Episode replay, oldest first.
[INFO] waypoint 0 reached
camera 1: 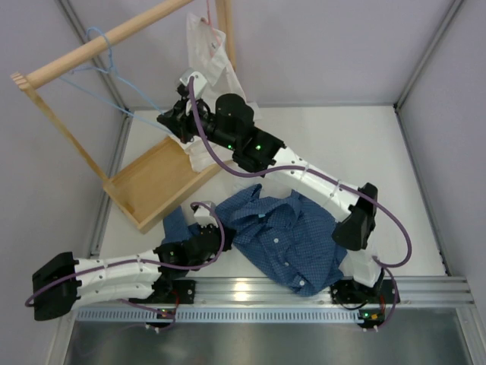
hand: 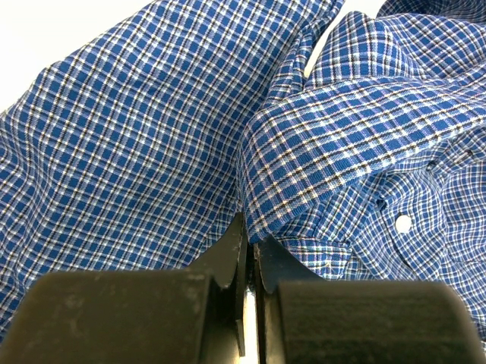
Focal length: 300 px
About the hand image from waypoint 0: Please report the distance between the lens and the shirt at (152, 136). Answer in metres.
0.155 m

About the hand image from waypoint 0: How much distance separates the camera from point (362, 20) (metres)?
0.138 m

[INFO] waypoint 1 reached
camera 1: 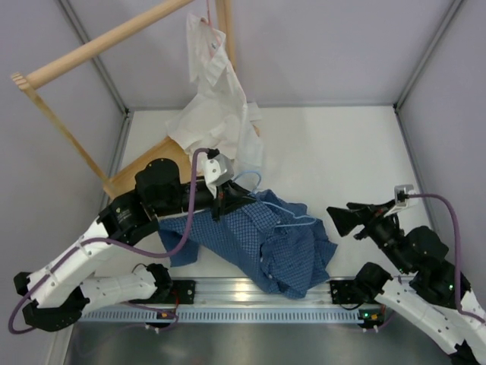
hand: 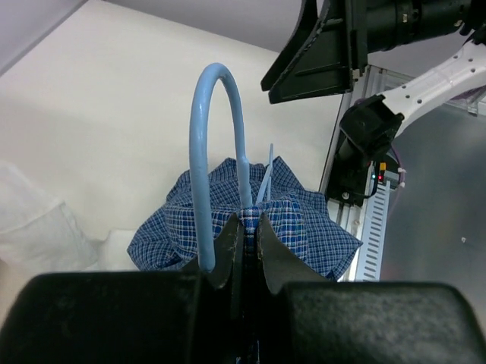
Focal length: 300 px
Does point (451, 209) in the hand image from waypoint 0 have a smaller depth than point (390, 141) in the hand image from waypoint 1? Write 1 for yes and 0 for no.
1

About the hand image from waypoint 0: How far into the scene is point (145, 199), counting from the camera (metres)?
0.170 m

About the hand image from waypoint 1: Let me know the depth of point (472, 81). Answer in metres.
0.438 m

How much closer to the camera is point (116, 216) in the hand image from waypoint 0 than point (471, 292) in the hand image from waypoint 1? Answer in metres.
0.317 m

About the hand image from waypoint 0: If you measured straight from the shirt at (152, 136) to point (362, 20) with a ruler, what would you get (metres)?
0.117 m

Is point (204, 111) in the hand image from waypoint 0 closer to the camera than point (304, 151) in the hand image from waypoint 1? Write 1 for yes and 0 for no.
1

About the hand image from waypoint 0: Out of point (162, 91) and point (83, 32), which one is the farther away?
point (83, 32)

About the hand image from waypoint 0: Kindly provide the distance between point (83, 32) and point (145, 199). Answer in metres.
0.114 m

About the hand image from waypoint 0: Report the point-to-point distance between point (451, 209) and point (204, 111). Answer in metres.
0.221 m

